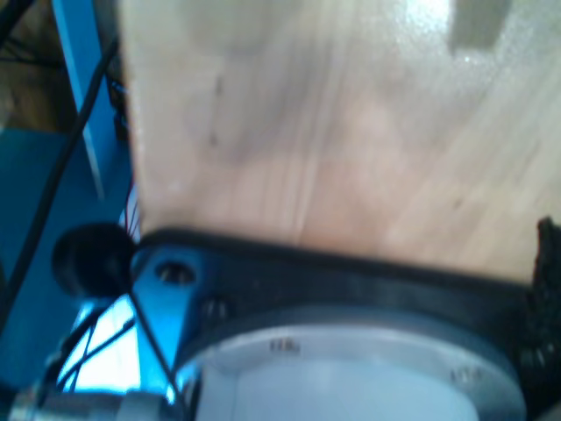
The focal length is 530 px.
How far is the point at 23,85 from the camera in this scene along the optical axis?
112.0cm

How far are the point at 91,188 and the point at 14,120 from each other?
24.8 centimetres

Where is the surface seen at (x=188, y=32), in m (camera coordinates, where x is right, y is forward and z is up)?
(-0.017, 0.103, 0.035)

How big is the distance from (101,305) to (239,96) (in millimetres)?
82

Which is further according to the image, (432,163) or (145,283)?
(145,283)

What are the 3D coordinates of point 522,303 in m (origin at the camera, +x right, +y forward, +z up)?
(0.066, 0.146, -0.024)

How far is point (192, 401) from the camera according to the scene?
158 mm

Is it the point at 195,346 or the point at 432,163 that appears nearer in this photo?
the point at 432,163

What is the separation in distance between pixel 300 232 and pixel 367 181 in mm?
25

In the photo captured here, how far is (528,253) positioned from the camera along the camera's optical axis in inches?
5.44

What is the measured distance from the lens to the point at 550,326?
0.124 m

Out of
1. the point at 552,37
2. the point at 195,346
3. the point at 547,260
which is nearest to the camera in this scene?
the point at 552,37

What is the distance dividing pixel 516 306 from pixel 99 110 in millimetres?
1036

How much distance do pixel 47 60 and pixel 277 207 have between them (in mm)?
1084

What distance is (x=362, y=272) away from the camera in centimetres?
14.4

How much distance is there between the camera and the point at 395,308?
14.9cm

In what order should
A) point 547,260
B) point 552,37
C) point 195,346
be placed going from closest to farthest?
1. point 552,37
2. point 547,260
3. point 195,346

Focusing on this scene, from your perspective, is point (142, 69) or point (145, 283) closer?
point (142, 69)

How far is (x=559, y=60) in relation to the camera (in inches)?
3.95

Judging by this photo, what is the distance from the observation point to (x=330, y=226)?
0.138 m

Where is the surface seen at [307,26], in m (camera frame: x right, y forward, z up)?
(0.005, 0.100, 0.035)

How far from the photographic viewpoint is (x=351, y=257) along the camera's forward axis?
145mm

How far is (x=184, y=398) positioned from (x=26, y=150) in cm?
119.7
